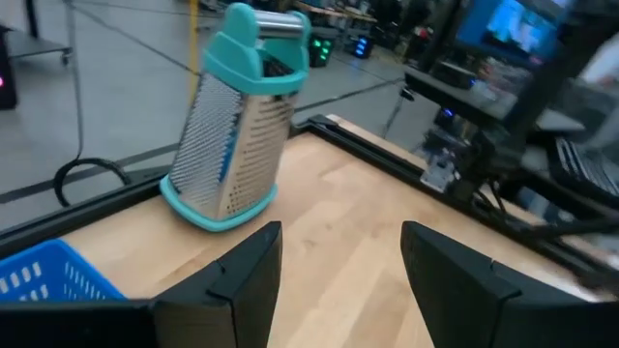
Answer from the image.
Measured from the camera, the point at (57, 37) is 296.9 centimeters away.
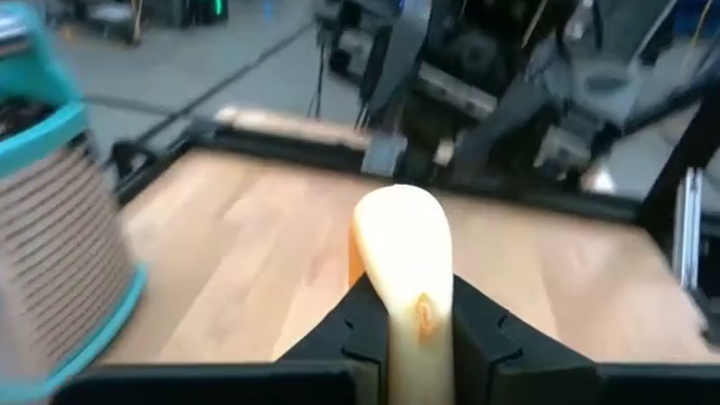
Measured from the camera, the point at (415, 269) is 8.8 centimeters away.
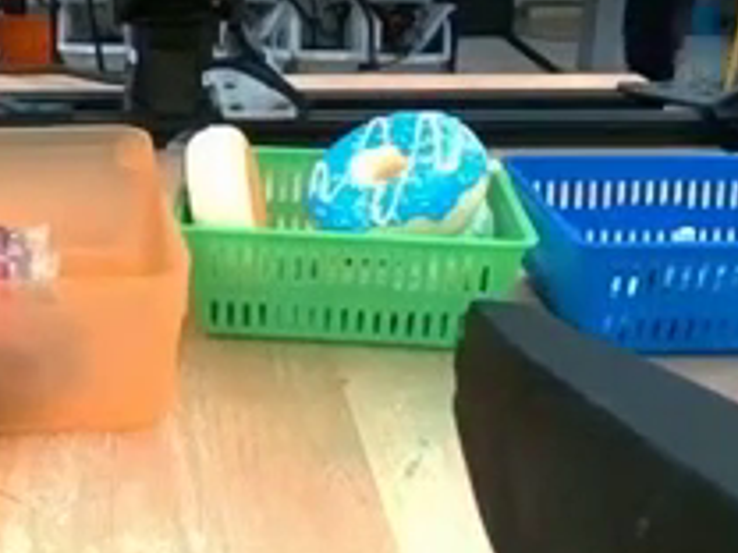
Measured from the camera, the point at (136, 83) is 74.0 centimeters away.
